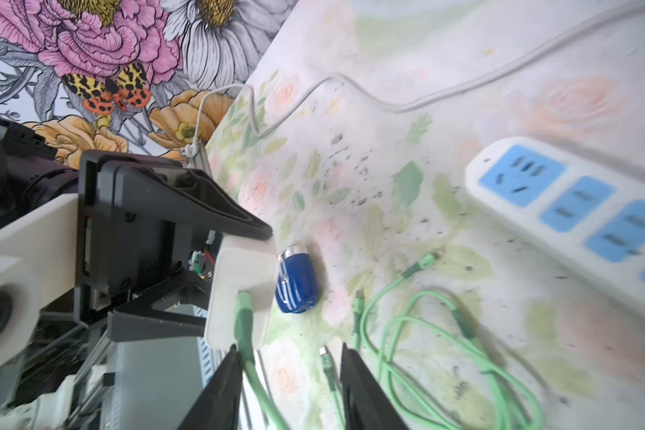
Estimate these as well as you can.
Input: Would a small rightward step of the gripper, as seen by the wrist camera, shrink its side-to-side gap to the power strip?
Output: Yes.
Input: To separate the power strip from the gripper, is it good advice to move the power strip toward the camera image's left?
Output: No.
